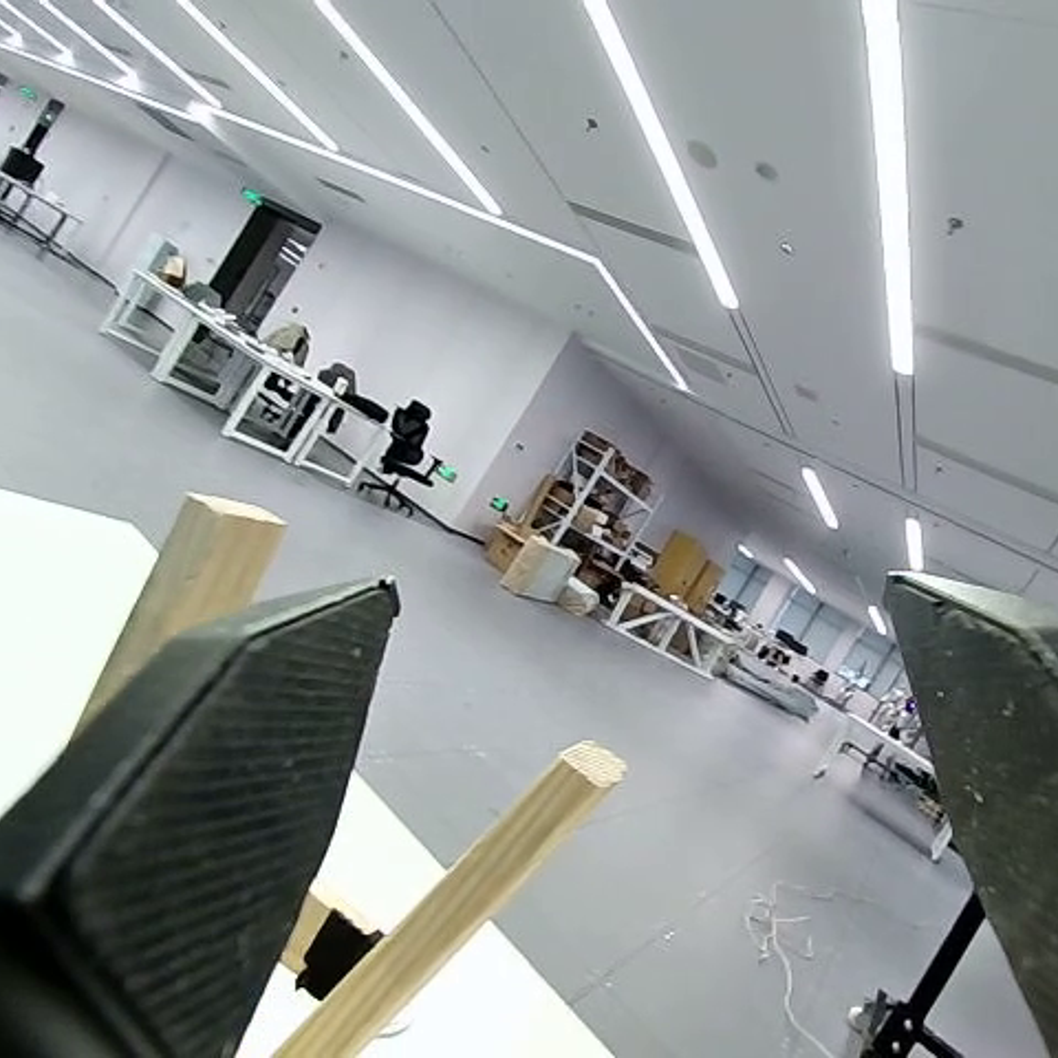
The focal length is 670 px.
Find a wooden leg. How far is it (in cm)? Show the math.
Location: (494, 869)
Edges: (433, 893), (472, 931)
Size in the image = sqrt((472 - 433)^2 + (931 - 893)^2) = 54 px
Physical size: about 1.7 cm
Depth = focal length * physical size / size in the image = 670 * 1.7 / 54 = 21.1 cm
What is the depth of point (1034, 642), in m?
0.07
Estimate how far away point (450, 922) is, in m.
0.21
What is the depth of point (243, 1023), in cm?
6.7
